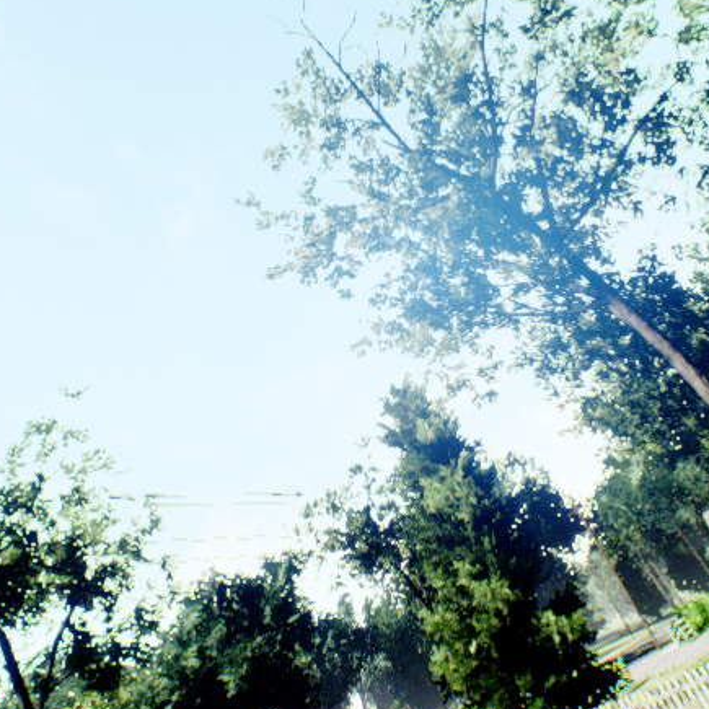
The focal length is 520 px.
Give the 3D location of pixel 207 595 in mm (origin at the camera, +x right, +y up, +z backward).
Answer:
(-17302, -28052, -67435)

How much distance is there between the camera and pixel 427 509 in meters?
24.9

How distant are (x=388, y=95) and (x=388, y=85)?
564 mm

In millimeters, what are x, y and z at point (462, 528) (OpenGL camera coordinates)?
(4846, -7458, -24151)

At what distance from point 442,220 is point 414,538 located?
15.4m

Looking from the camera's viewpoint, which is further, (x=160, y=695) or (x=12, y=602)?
(x=160, y=695)

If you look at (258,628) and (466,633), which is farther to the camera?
(258,628)

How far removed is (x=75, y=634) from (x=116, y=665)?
304 cm

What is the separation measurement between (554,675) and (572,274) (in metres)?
15.2

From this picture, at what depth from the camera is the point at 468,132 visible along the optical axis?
13.8 meters

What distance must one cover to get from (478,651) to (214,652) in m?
51.4

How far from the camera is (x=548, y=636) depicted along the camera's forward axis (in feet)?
75.3

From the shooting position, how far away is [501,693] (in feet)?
67.4

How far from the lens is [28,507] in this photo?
27.2 m

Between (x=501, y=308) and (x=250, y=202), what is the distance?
12.1 m

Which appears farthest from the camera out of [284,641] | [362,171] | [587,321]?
[284,641]

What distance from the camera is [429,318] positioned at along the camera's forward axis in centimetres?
2393

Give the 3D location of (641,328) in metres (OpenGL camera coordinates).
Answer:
(9.28, 0.96, -16.51)

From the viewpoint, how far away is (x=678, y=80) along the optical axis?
49.0ft

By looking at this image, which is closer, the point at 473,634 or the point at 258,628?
the point at 473,634

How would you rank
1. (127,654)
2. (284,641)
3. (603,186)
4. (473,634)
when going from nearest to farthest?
(603,186) → (473,634) → (127,654) → (284,641)

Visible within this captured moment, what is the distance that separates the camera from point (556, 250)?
17.2 meters

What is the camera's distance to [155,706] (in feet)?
192
